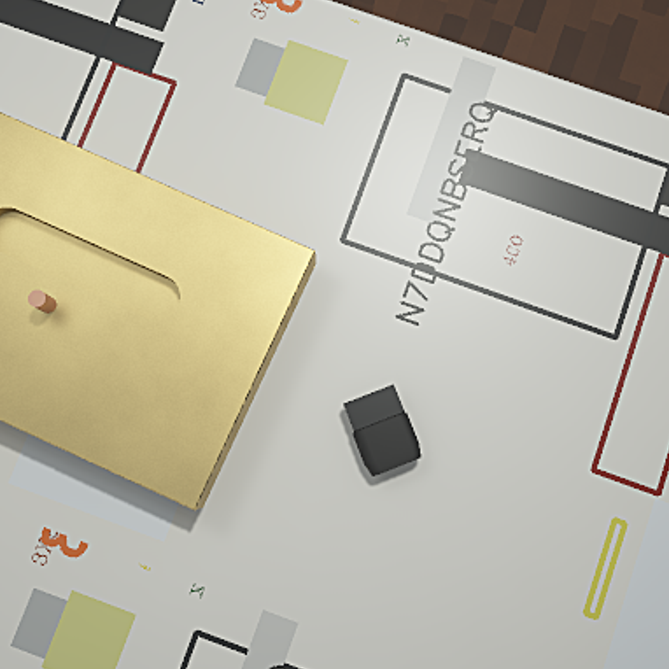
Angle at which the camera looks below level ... 81 degrees
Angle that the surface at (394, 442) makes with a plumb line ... 90 degrees
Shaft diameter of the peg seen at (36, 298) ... 0.7 cm
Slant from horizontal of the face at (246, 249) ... 0 degrees
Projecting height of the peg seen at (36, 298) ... 1.3 cm
